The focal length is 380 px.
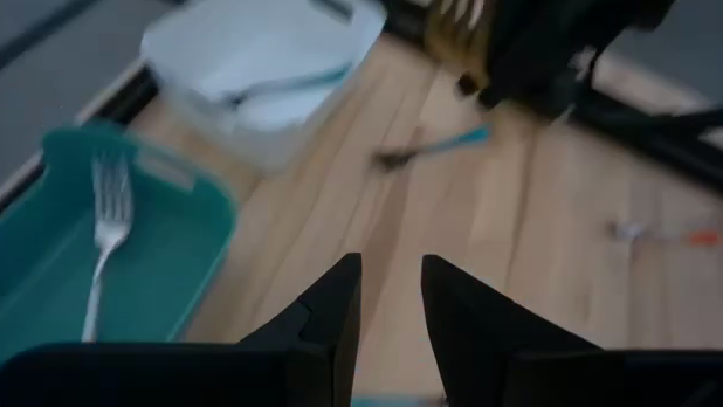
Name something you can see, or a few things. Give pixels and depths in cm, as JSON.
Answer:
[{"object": "silver fork", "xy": [102, 239], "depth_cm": 28.2}]

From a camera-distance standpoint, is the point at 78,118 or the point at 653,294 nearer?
the point at 78,118

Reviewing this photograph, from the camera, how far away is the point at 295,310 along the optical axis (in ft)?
0.229

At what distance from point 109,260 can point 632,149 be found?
60.3 centimetres

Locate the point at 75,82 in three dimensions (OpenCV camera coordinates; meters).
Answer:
(-0.995, -0.421, 1.317)

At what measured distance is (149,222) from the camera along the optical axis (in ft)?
1.012

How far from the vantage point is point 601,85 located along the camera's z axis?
0.527 metres

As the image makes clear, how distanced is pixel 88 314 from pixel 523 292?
1.200 feet

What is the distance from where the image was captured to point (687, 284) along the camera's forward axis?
1.378 ft

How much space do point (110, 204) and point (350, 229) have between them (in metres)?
0.193

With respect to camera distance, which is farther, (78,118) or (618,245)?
(618,245)

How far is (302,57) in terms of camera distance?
0.435 m

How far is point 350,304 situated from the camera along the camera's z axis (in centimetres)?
7.4

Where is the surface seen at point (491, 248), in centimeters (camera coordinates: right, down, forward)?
(13.2, 4.6, 38.0)

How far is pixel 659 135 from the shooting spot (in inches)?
19.60

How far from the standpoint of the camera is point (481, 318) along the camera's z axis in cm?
6.7

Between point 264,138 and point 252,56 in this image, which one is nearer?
point 264,138

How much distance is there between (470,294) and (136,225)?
30.6 centimetres
